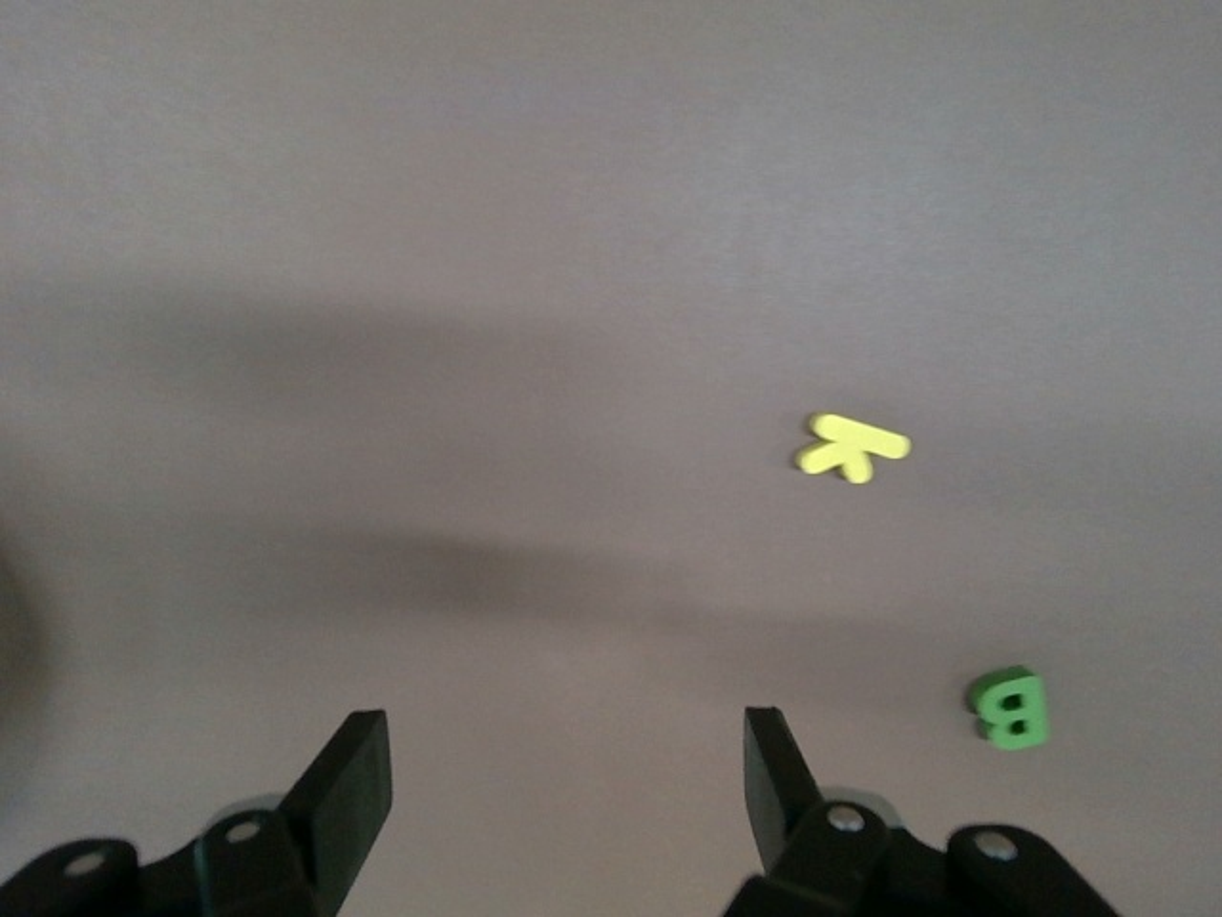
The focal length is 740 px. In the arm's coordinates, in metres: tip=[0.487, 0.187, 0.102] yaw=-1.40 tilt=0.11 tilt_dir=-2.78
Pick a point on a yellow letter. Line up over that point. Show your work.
Yellow letter: at (854, 449)
Spot straight below the gripper: (575, 559)
Offset right in the picture ≈ 0.098 m
Offset up in the picture ≈ 0.040 m
Picture right, in the arm's axes = (cos(yaw), sin(yaw)) = (cos(-1.40), sin(-1.40)) = (0.170, -0.985)
Picture up, in the arm's axes = (-sin(yaw), cos(yaw)) = (0.985, 0.170)
Move = offset right × picture right + offset up × picture up = 0.098 × (0.170, -0.985) + 0.040 × (0.985, 0.170) = (0.056, -0.090) m
Target = tip + move = (0.487, 0.187) + (0.056, -0.090) = (0.543, 0.097) m
Distance to move = √(0.056² + (-0.090)²) = 0.106 m
Lined up before moving (within 0.02 m)? 0.106 ≥ 0.02, so no
